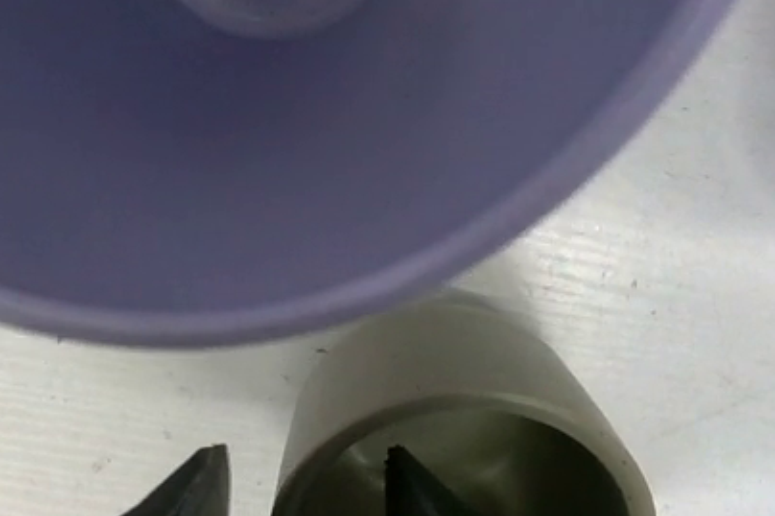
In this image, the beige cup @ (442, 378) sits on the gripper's right.
